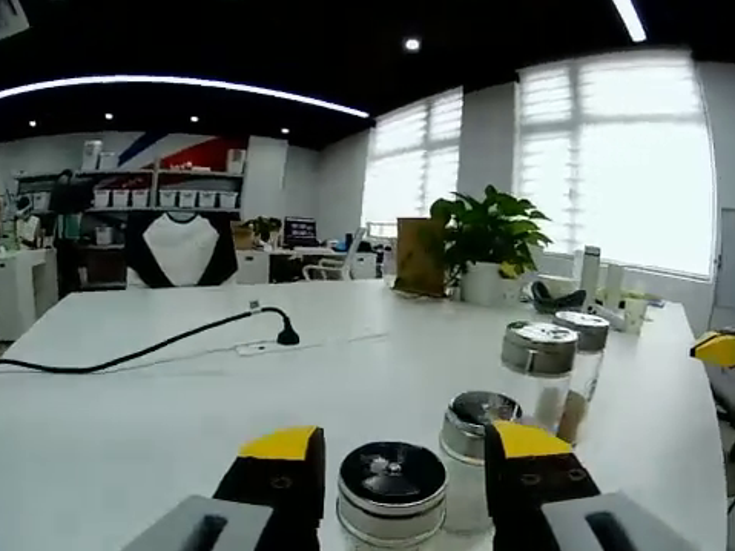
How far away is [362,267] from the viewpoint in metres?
3.189

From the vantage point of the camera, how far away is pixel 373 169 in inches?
168.33

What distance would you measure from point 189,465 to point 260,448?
0.180m

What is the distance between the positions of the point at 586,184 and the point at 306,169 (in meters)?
4.523

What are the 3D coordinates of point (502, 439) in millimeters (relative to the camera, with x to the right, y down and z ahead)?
(40, 50, 82)

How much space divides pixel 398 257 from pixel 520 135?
2.139 m

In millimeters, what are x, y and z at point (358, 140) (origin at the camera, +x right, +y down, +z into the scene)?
(-178, -2024, 4568)

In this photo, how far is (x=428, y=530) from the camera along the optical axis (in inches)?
3.85

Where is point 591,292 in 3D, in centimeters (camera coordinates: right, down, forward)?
(76.3, 5.3, 91.4)

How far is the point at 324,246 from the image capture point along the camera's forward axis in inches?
142.15

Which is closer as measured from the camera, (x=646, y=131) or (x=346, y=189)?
(x=646, y=131)

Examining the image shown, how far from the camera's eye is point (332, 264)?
2.972m

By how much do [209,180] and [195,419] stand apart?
497.7 cm

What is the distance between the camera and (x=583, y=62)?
5.894 ft

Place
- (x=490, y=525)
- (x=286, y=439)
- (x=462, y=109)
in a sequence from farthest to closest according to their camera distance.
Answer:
(x=462, y=109)
(x=490, y=525)
(x=286, y=439)

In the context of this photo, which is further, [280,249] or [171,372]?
[280,249]

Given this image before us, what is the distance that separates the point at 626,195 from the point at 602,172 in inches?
10.38

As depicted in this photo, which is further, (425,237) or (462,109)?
(462,109)

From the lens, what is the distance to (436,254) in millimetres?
974

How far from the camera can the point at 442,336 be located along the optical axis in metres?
0.590

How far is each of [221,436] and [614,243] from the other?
246.7 centimetres

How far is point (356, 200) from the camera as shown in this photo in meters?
4.545

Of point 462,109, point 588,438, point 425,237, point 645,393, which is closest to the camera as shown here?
point 588,438
